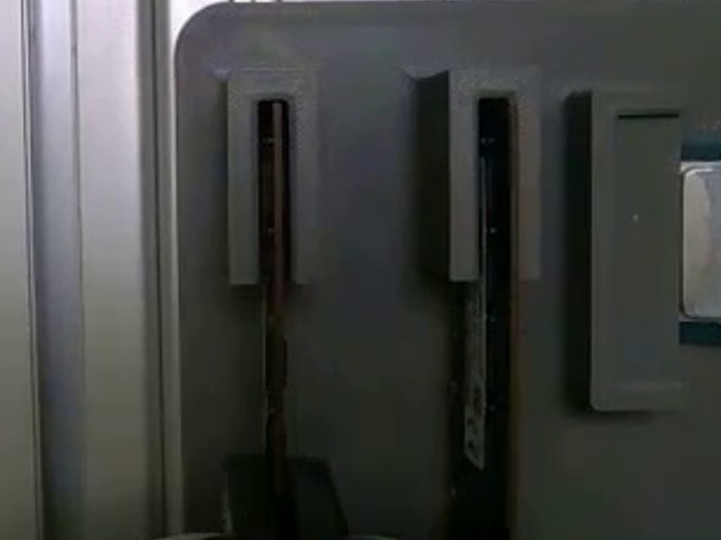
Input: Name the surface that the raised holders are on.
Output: A dark grey panel
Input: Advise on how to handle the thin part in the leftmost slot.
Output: Grip it gently by its edges and pull it straight out along the slot.
Input: The point seen at 273,261 — depth? [mm] A rough figure will do. Number only.
Output: 163
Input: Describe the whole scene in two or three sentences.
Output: A dark grey panel with rounded corners carries a row of raised grey holders, two of which have narrow slots with thin, board-like parts in them. Silvery metal rails run along the left side. At the right edge, a shiny metal square with a dark teal border is partly in view.
